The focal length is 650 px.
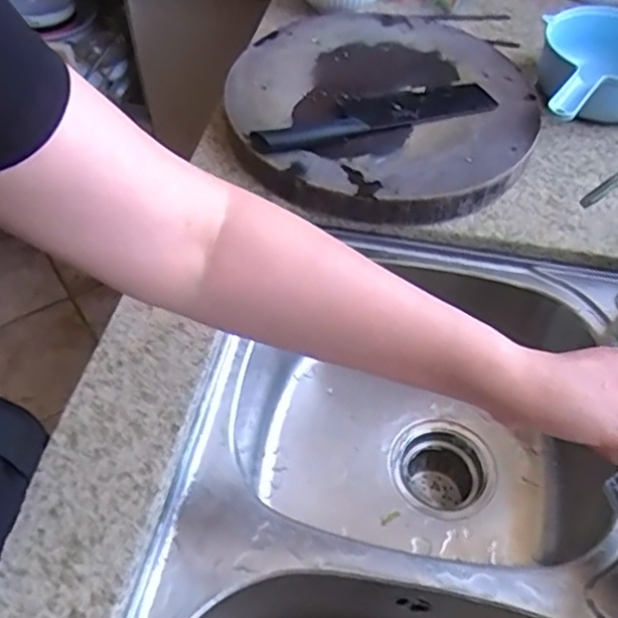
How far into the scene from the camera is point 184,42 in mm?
1217

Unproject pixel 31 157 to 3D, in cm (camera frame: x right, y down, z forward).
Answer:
(-12.0, -6.6, 27.9)

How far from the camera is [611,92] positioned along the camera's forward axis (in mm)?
754

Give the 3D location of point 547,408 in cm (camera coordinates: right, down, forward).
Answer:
(13.9, 5.8, 37.7)

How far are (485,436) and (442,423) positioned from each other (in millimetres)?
50

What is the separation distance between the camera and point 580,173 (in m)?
0.737

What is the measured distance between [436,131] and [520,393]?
404mm

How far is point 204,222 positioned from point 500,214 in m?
0.433

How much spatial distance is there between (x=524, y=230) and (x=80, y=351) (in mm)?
1220

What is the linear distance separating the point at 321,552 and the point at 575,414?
0.759 feet

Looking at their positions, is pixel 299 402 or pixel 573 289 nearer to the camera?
pixel 573 289

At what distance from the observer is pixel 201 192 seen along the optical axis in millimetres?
359

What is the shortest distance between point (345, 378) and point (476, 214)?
9.50 inches

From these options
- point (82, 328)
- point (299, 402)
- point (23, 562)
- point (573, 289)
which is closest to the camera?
point (23, 562)

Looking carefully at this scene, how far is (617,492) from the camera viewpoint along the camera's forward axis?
0.480 metres

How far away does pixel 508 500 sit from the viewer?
690 mm

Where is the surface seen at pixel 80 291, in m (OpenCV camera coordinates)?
(-0.621, -0.048, 1.763)

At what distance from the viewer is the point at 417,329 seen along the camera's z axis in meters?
0.377

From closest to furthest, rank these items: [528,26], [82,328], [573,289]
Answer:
[573,289] → [528,26] → [82,328]

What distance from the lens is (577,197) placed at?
0.719 m

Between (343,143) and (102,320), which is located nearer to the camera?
(343,143)

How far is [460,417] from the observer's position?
74.3cm
